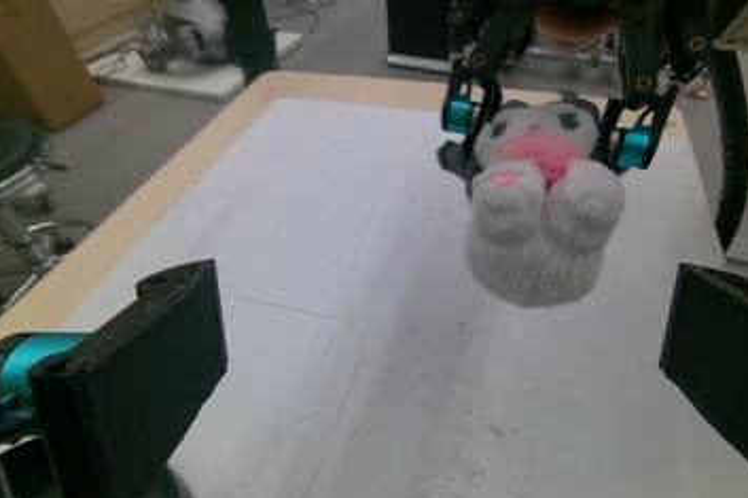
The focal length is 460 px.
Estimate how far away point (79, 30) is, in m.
2.31
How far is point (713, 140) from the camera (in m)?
1.51
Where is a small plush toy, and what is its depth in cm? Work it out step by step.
Position in the image: (547, 196)
Opposite edges: (472, 220), (617, 181)
Size in pixels = sqrt((617 - 472)^2 + (220 - 181)^2) = 150 px
True size: about 4.5 cm
Depth = focal length * true size / size in pixels = 460 * 4.5 / 150 = 13.8 cm
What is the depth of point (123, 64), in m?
2.35
